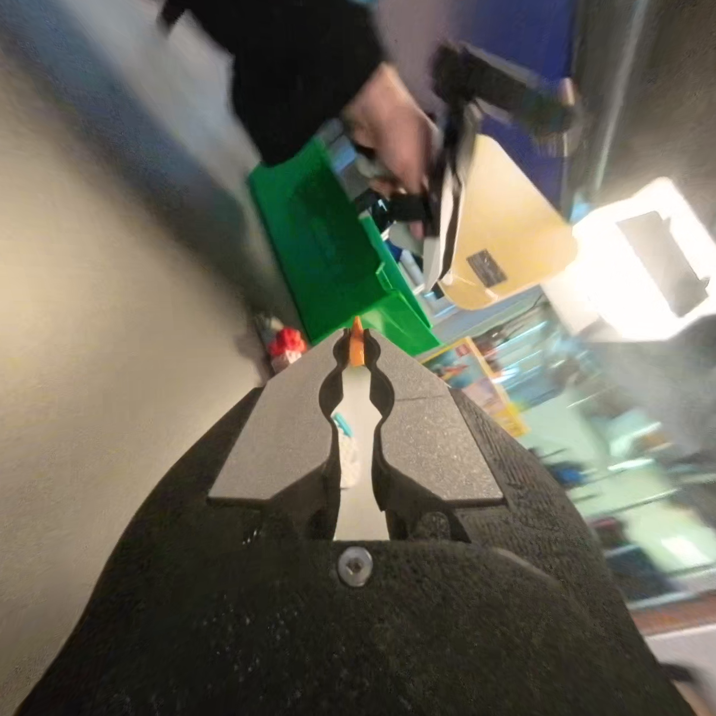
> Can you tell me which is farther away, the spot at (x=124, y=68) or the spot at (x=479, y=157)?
the spot at (x=479, y=157)
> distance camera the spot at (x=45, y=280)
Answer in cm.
11.9 centimeters
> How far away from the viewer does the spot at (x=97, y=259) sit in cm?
14.4 centimeters
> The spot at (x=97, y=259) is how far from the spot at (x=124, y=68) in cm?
23.6 centimeters
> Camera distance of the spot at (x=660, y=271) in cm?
43.5 centimeters
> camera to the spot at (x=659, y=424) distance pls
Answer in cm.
382.5 centimeters
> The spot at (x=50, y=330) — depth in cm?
11.2 centimeters
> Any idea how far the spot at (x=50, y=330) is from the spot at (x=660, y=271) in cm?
65.0 centimeters
